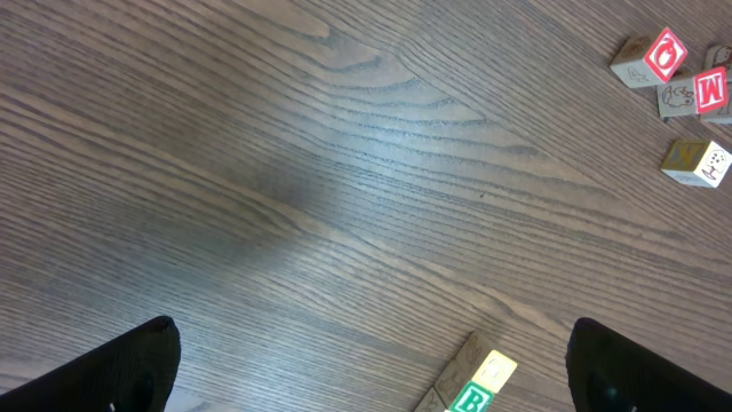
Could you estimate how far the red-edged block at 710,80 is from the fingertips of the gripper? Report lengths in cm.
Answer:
Roughly 35.4 centimetres
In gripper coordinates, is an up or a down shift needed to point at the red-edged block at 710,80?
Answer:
Up
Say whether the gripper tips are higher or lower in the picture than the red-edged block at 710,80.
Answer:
Lower
